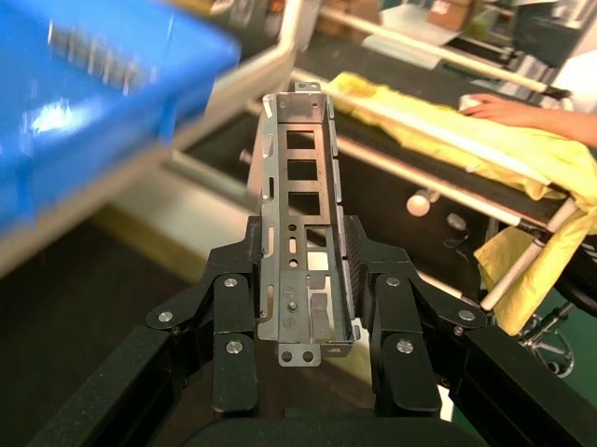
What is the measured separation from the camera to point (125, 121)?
246 millimetres

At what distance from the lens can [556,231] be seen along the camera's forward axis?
2.893 ft

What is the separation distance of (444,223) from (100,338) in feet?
4.268

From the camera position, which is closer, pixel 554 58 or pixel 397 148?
pixel 397 148

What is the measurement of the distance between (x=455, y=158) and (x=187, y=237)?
642mm

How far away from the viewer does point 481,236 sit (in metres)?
1.480

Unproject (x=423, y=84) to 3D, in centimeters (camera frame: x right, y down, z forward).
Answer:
(39.8, -44.4, 131.3)

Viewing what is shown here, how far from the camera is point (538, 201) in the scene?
0.905 m

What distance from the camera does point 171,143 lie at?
328mm

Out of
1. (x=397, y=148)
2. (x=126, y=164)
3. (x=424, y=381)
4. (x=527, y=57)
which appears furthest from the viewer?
(x=527, y=57)

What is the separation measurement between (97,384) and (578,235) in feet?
3.214

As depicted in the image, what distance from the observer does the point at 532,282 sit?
3.166 feet

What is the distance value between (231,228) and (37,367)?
310mm

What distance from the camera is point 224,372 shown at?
3.48 inches

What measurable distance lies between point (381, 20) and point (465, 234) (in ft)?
2.972

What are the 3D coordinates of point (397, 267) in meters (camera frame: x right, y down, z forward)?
(0.031, 0.014, 0.131)

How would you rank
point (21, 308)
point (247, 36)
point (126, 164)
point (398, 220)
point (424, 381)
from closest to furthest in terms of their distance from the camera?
point (424, 381)
point (126, 164)
point (21, 308)
point (247, 36)
point (398, 220)

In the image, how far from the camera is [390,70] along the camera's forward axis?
1.348m

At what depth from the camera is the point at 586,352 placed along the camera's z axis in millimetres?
1662

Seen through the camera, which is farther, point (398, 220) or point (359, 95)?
point (398, 220)

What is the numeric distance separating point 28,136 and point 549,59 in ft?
6.335

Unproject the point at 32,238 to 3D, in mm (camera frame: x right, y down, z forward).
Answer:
(-165, 9, 243)

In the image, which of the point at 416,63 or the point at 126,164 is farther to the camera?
the point at 416,63
